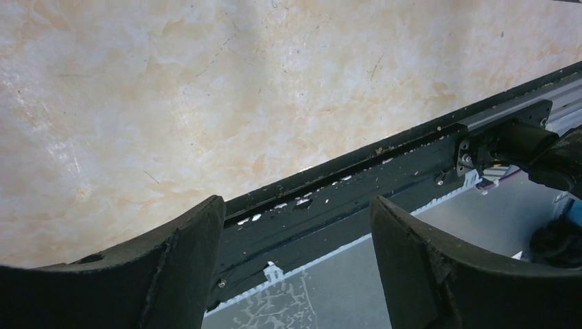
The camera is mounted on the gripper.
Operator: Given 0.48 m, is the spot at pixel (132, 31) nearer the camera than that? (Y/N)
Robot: Y
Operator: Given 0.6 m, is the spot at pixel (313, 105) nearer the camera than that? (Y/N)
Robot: Y
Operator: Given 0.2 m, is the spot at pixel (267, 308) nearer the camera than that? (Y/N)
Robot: N
